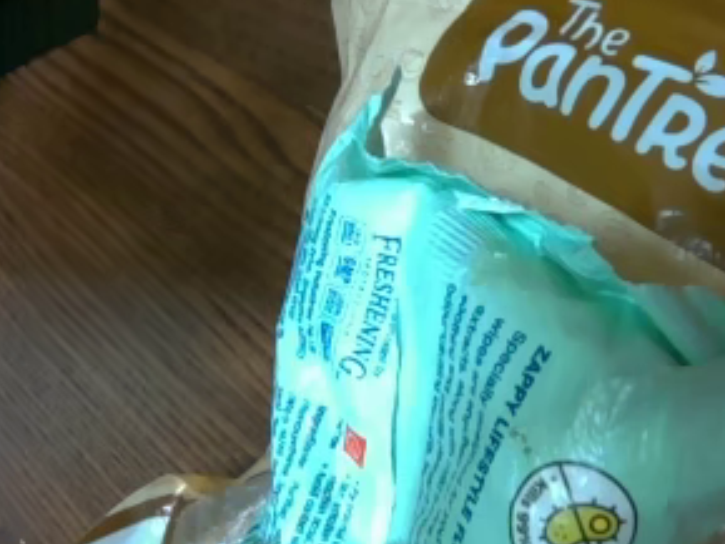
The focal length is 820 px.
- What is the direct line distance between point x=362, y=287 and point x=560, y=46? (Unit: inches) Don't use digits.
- Two inches
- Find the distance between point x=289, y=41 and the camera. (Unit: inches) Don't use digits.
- Eight inches
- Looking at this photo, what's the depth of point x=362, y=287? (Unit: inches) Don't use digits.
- Four inches
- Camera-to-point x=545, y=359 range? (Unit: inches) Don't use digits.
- Three inches
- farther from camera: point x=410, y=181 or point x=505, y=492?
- Point x=410, y=181
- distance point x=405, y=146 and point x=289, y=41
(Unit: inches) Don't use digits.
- Four inches
